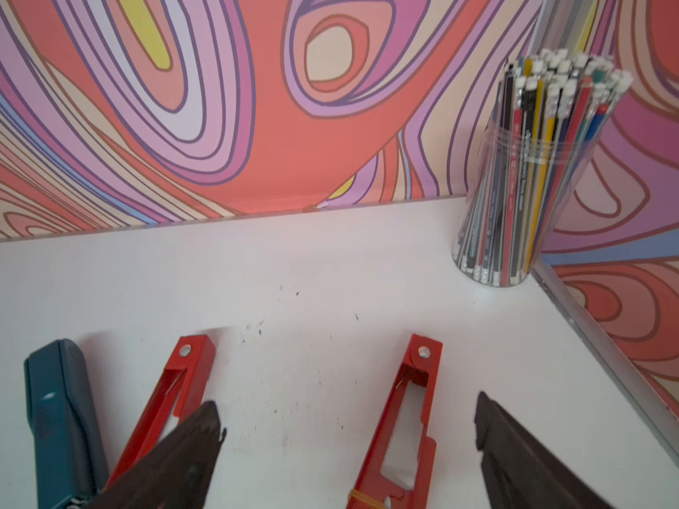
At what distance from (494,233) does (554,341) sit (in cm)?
10.9

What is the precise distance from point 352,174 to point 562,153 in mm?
265

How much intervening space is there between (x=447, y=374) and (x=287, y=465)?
0.142 meters

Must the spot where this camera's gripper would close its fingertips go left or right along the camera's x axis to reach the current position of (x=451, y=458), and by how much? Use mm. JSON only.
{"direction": "right", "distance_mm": 74}

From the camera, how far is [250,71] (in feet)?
1.118

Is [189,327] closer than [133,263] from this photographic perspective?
Yes

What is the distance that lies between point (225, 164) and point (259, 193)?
5.8cm

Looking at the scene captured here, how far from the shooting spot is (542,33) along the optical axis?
31.8 centimetres

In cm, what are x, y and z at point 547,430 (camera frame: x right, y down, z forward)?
(15.8, 12.5, 20.8)

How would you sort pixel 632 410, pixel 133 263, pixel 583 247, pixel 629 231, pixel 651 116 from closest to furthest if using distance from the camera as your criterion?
pixel 632 410
pixel 651 116
pixel 629 231
pixel 583 247
pixel 133 263

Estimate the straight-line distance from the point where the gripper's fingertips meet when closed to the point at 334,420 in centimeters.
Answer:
14.6

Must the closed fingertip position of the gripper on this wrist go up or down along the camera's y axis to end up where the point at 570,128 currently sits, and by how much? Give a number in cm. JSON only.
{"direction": "up", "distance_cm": 13.5}

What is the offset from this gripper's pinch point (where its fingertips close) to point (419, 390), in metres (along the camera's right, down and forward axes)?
(0.060, 0.055, 0.138)

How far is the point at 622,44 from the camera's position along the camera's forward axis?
256mm

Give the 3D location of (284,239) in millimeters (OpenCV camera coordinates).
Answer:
(-71, -18, 382)

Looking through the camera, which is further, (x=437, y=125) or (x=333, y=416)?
(x=437, y=125)

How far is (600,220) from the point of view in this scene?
29.6cm

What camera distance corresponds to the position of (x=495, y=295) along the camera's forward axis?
298 millimetres

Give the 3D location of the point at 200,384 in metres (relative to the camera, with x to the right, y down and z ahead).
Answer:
(-0.114, 0.099, 0.241)

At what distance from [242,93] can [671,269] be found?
0.474m

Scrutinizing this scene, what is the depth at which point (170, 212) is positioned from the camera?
44.6 centimetres

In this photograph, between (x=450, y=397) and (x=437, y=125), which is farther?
(x=437, y=125)

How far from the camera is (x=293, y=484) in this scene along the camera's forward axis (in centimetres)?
19.6

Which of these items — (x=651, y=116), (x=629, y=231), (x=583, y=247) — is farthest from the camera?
(x=583, y=247)

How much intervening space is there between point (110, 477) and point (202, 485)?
0.178 meters

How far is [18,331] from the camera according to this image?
30.1 cm

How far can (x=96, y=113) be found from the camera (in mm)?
363
